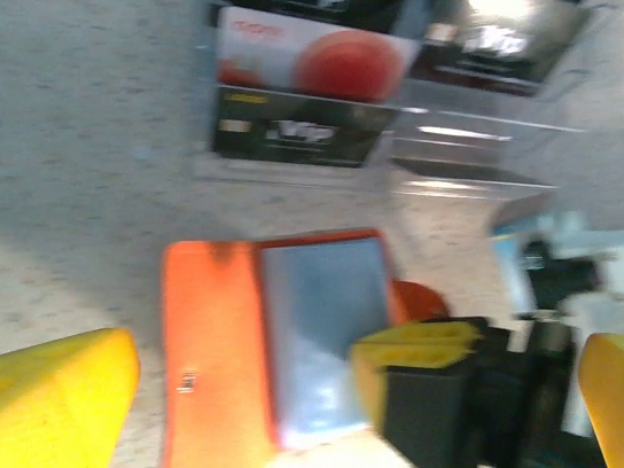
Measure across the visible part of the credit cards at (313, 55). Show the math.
Actual size ~ 8.8 cm
Edges: (218, 43), (408, 68)
Size in the image = sqrt((408 - 218)**2 + (68 - 43)**2) = 192 px
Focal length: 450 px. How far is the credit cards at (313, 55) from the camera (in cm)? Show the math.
Distance from the camera = focal length * actual size / size in the image = 450 * 8.8 / 192 = 20.6 cm
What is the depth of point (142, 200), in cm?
22.0
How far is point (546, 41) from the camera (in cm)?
22.8
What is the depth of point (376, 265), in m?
0.25
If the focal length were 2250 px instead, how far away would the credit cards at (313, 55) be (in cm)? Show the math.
Distance from the camera = focal length * actual size / size in the image = 2250 * 8.8 / 192 = 103.1 cm
